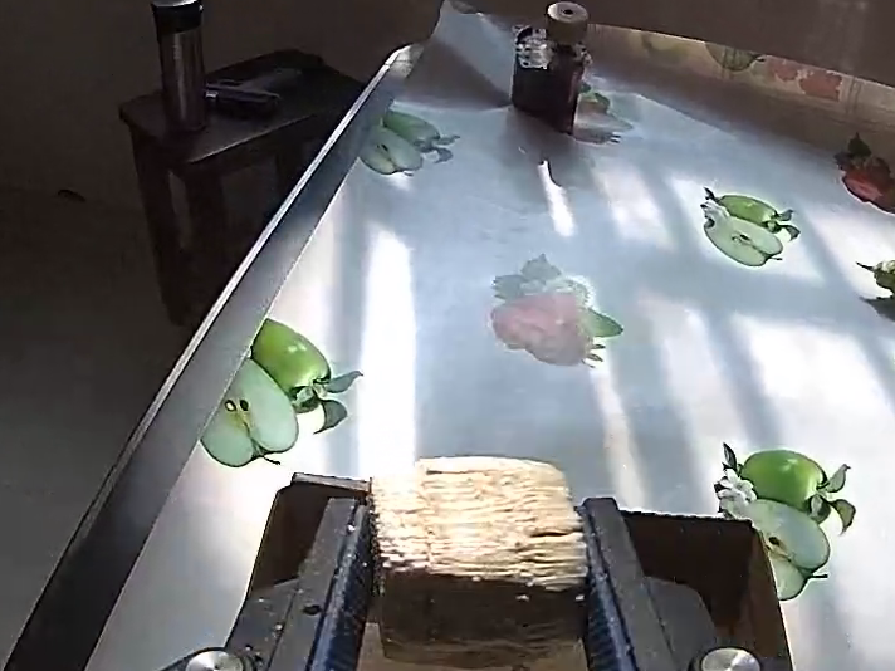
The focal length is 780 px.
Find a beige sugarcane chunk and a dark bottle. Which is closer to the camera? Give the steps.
Beige sugarcane chunk: at (477, 559), depth: about 10.0 cm
Dark bottle: at (552, 69), depth: about 59.0 cm
Depths: 10.0 < 59.0
Closer to the camera: beige sugarcane chunk
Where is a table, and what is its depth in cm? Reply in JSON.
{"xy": [602, 251], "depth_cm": 49.9}
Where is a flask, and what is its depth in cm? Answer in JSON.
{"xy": [177, 76], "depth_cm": 102.1}
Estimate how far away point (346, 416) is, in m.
0.38
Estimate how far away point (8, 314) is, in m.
1.41
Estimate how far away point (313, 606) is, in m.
0.09
